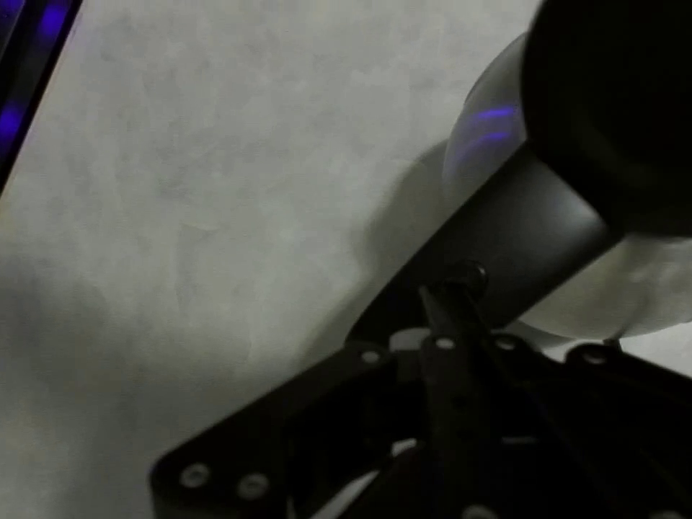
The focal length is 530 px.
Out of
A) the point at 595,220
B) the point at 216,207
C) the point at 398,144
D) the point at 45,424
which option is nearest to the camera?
the point at 595,220

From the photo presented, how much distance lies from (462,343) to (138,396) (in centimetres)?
39.8

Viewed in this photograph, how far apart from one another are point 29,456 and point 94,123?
306 mm

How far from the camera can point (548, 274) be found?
16.6 cm

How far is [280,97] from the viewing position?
17.26 inches

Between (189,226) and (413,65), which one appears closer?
(413,65)

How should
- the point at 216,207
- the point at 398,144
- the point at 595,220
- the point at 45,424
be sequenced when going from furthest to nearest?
the point at 45,424 → the point at 216,207 → the point at 398,144 → the point at 595,220

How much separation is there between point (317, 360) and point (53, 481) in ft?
0.885

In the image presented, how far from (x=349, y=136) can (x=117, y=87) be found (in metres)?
0.224

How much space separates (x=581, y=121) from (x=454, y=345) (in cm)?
8.1

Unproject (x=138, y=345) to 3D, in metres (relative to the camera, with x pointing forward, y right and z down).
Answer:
(0.458, -0.179, 0.074)

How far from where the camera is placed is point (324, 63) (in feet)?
1.412

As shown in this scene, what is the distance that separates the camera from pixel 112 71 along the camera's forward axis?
48.2cm

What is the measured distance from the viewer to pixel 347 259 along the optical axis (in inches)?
16.27

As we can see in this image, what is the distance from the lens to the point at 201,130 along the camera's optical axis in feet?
1.495

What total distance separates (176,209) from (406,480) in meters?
0.409

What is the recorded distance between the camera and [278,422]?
0.097m

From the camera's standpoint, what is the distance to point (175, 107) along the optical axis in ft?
1.520

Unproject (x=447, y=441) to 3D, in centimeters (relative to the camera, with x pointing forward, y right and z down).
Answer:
(8.6, 1.7, 3.0)

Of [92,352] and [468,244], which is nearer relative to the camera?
[468,244]

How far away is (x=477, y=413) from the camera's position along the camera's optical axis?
0.094m

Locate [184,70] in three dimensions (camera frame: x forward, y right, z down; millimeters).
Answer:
(464, -140, -165)

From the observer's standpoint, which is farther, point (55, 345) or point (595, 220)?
point (55, 345)
